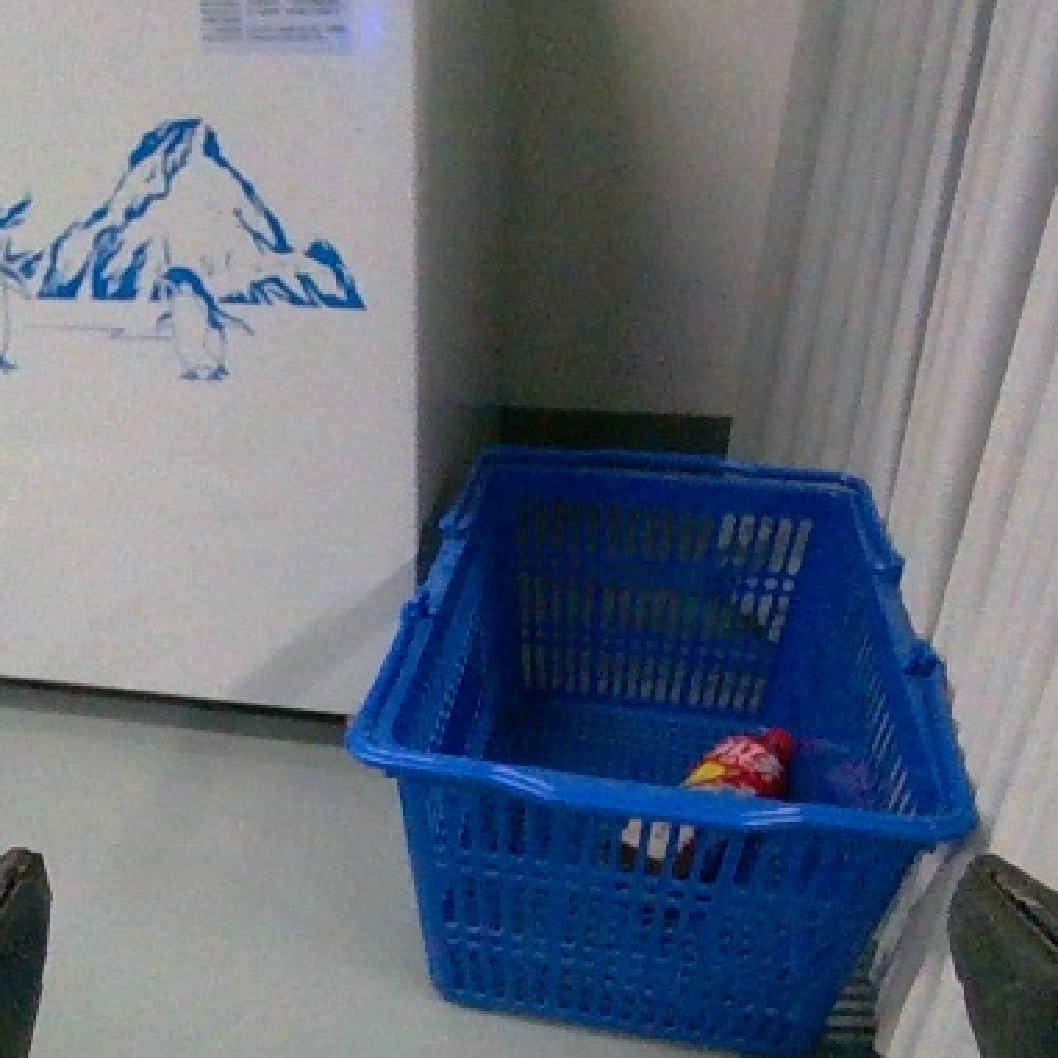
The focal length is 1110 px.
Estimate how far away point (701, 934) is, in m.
0.681
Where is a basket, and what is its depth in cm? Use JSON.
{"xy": [617, 612], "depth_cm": 99.8}
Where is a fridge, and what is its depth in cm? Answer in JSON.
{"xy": [126, 245], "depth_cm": 75.3}
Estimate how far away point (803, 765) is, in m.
0.860
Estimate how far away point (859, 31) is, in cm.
88.2
